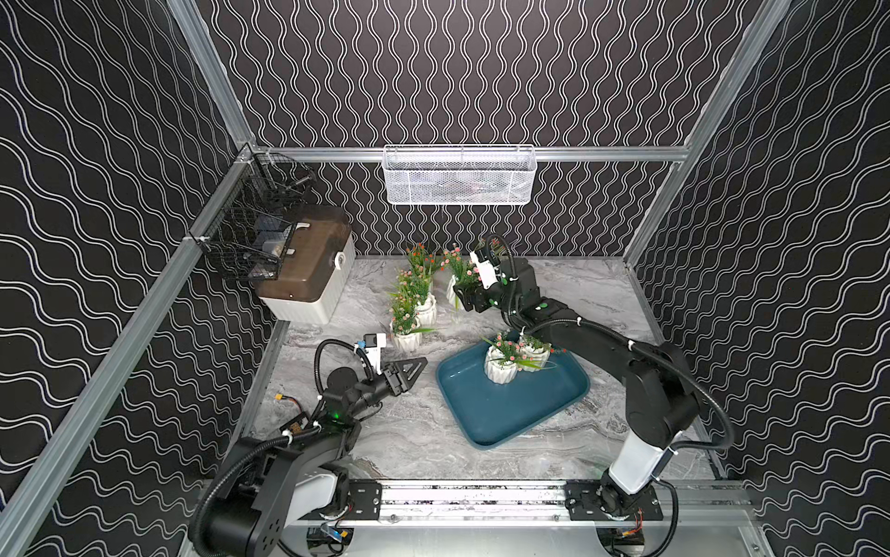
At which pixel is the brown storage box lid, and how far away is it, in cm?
(314, 248), 96.9 cm
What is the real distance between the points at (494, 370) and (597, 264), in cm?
60.3
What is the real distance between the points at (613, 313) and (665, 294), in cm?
16.5
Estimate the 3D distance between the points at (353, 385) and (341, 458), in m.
0.138
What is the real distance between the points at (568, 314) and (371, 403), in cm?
43.8
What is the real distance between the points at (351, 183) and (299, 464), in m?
0.818
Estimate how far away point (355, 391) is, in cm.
67.3
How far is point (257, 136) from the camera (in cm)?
92.8
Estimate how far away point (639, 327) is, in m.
1.055
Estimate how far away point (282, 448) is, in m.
0.487
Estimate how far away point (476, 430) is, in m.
0.857
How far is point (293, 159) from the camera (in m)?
0.938
